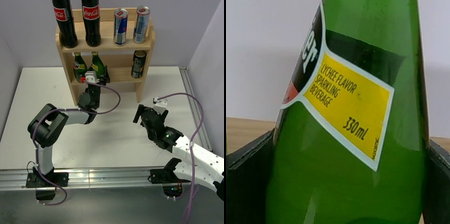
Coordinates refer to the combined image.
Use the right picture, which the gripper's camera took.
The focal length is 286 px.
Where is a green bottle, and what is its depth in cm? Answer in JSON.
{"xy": [361, 60], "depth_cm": 8.9}
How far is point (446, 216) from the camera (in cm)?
9.7
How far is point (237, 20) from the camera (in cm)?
39.7
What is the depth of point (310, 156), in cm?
9.6
